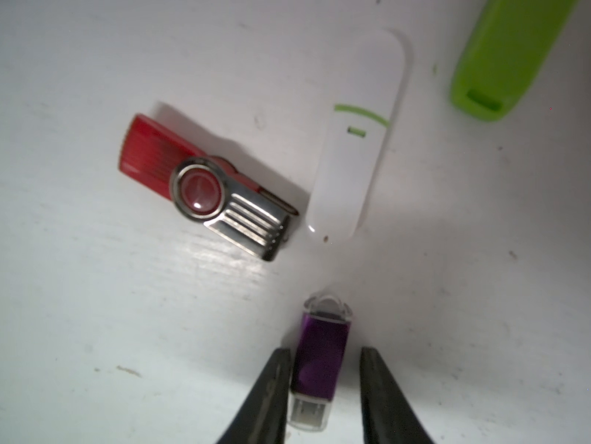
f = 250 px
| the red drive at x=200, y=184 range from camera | 7.3 centimetres |
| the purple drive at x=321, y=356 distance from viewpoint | 8.6 centimetres |
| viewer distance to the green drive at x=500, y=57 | 6.1 centimetres |
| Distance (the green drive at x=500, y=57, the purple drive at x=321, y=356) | 9.9 centimetres |
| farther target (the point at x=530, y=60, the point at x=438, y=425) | the point at x=438, y=425 |
